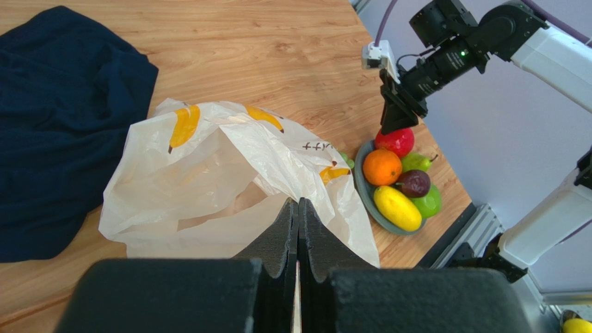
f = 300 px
Input: Measured side to side, is the yellow fruit at 395,206 larger than 80 millimeters?
Output: No
Input: what length is the yellow fruit at 395,206
Report lengths in mm.
Output: 111 millimeters
Input: Could you work out the distance between the yellow fruit at 395,206 and the grey plate at 366,188? Report lengths in mm.
Output: 68 millimeters
